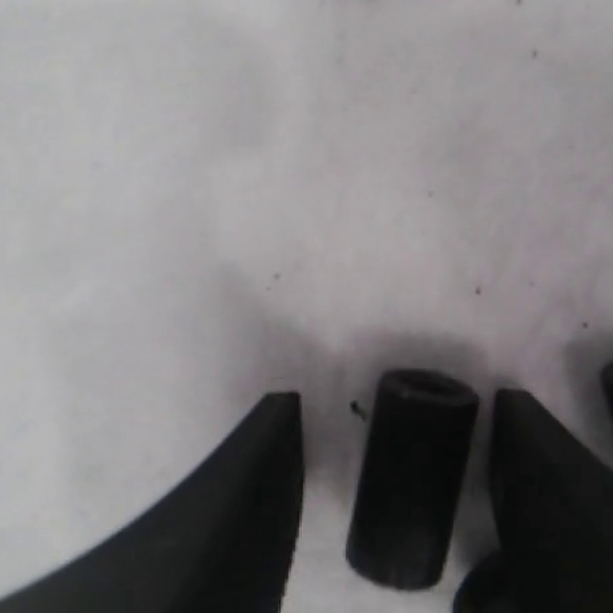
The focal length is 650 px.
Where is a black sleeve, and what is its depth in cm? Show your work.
Position in the image: (414, 478)
Endpoints: (391, 586), (432, 371)
Size in pixels = √((432 − 391)² + (586 − 371)²) = 219 px
Actual size ≈ 3.5 cm
Distance from the camera = focal length × actual size / size in pixels = 650 × 3.5 / 219 = 10.4 cm
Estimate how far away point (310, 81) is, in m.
0.115
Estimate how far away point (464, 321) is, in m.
0.118
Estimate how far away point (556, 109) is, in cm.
11.3
